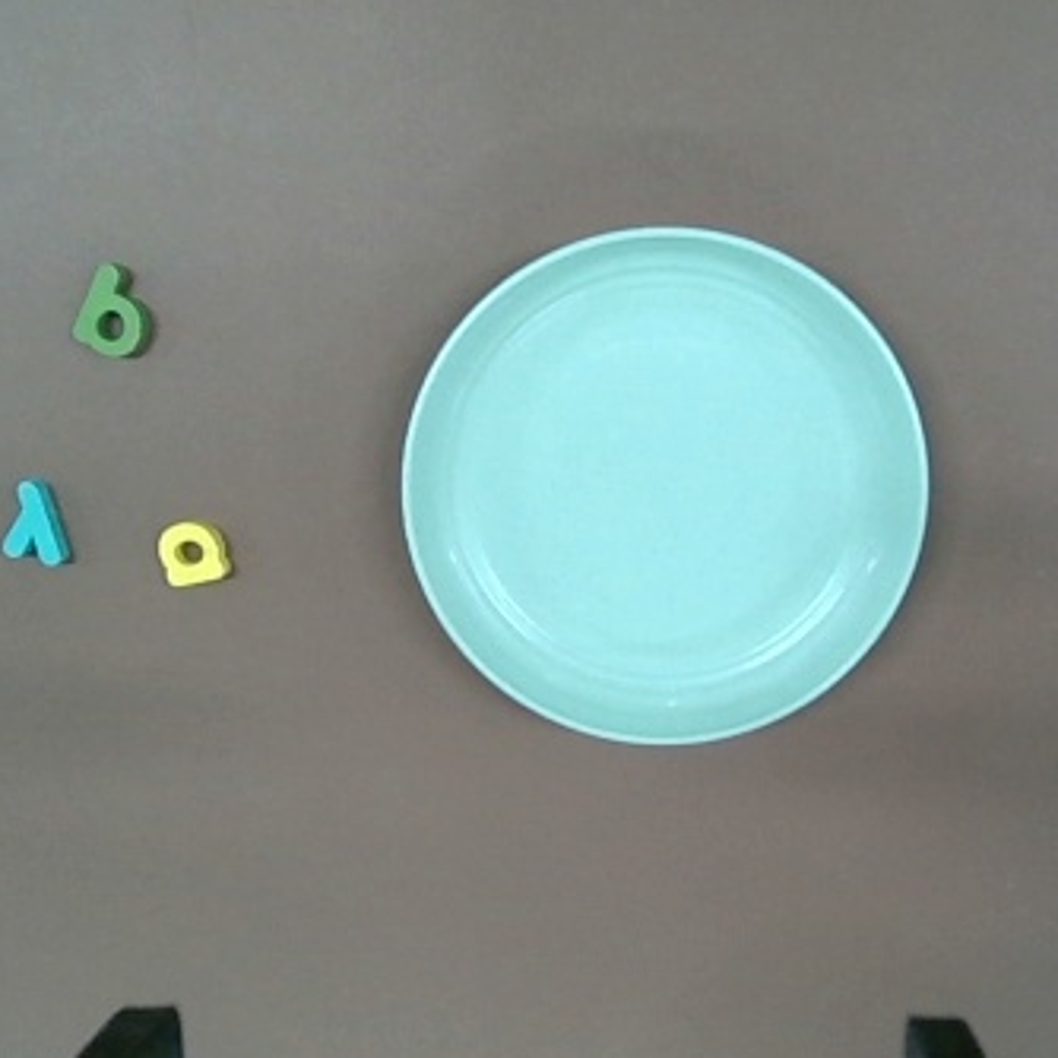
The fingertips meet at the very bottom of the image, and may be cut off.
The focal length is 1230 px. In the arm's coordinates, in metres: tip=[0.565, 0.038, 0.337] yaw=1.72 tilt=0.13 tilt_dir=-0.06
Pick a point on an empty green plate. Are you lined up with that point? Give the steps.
Empty green plate: pixel (663, 483)
Where the gripper would land: (622, 542)
Gap right in the image ≈ 0.017 m
Gap up in the image ≈ 0.024 m
Image right, in the arm's axes = (cos(yaw), sin(yaw)) = (cos(1.72), sin(1.72)) = (-0.149, 0.989)
Image up, in the arm's axes = (-sin(yaw), cos(yaw)) = (-0.989, -0.149)
Move = gap right × image right + gap up × image up = 0.017 × (-0.149, 0.989) + 0.024 × (-0.989, -0.149) = (-0.026, 0.013) m
Goal = tip + move = (0.565, 0.038) + (-0.026, 0.013) = (0.539, 0.051) m
Length of the move = √((-0.026)² + 0.013²) = 0.029 m
Lined up (within 0.02 m)? 0.029 ≥ 0.02, so no
